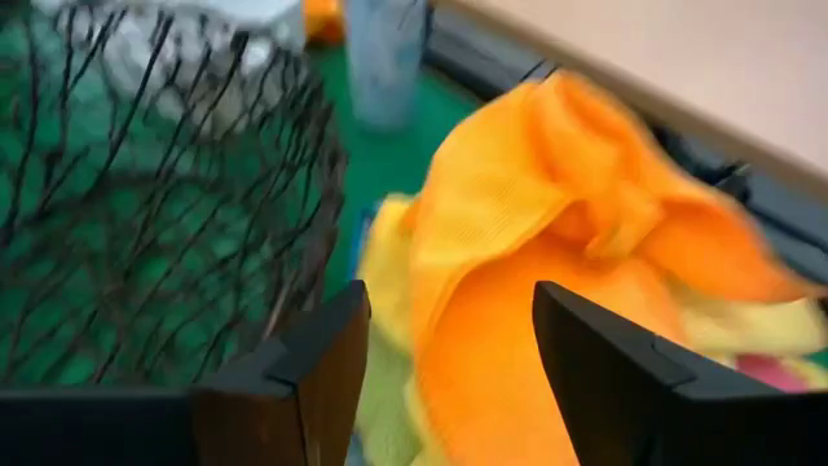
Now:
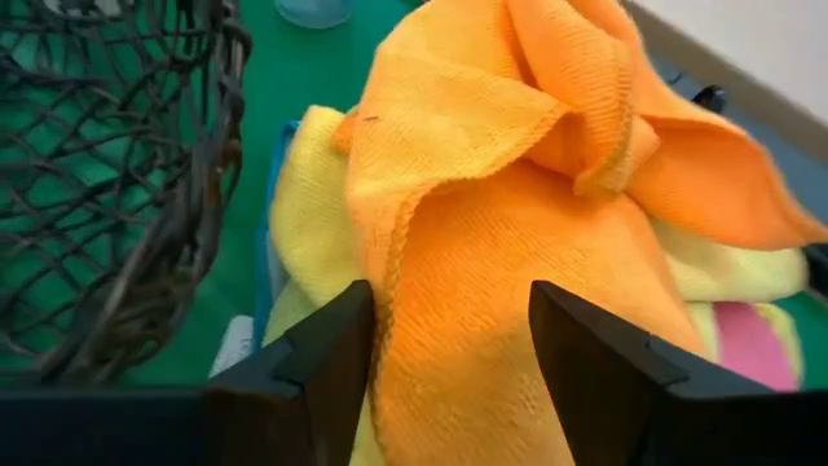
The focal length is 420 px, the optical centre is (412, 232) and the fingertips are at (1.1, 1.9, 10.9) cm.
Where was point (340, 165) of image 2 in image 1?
[406, 244]
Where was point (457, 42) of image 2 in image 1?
[493, 149]
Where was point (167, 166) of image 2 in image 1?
[274, 241]
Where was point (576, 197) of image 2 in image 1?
[588, 263]
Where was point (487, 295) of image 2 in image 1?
[516, 342]
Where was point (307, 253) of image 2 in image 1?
[382, 304]
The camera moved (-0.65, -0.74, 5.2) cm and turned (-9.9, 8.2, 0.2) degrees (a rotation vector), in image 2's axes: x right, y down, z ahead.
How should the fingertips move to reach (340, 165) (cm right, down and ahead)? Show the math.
Match in image 1: (406, 244)
Lens distortion: small
Corrected for the turn = (406, 244) rotated by (9.9, -8.2, -0.2) degrees = (345, 171)
Shift in y = 171 - 165 = 6 px, too small to triangulate
Depth ≈ 15.8 cm
Right of the camera = (x - centre x) × depth / focal length = (340 - 412) × 15.8 / 420 = -2.7 cm
Down from the camera = (y - centre y) × depth / focal length = (165 - 232) × 15.8 / 420 = -2.5 cm
Offset = (right, down, depth) - fingertips = (-2.7, -2.5, 15.8) - (1.1, 1.9, 10.9) = (-3.8, -4.4, 4.9) cm
Would closing now pinch that exact spot? no
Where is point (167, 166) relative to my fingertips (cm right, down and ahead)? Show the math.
Match in image 1: (274, 241)
Lens distortion: small, but there's too little parallax to triangulate reliably
Depth ≈ 21.6 cm
Right of the camera = (x - centre x) × depth / focal length = (167 - 412) × 21.6 / 420 = -12.6 cm
Down from the camera = (y - centre y) × depth / focal length = (166 - 232) × 21.6 / 420 = -3.4 cm
Offset = (right, down, depth) - fingertips = (-12.6, -3.4, 21.6) - (1.1, 1.9, 10.9) = (-13.7, -5.3, 10.7) cm
Would closing now pinch that exact spot? no
